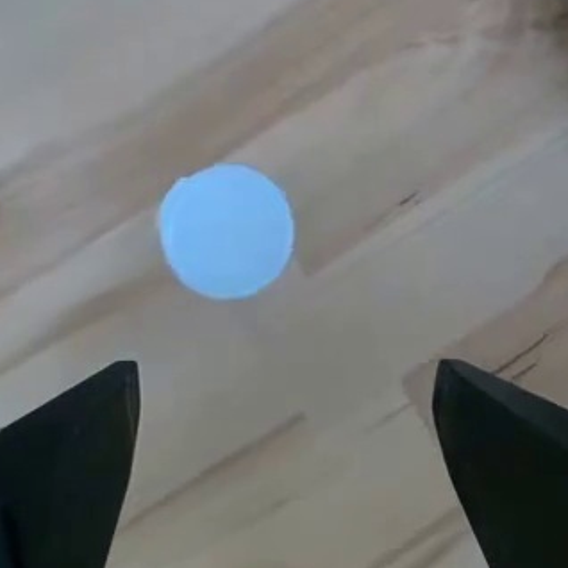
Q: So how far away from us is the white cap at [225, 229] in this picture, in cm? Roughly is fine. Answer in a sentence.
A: The camera is 11 cm from the white cap at [225, 229].
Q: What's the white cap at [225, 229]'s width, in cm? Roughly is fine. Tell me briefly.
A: 3 cm, roughly.
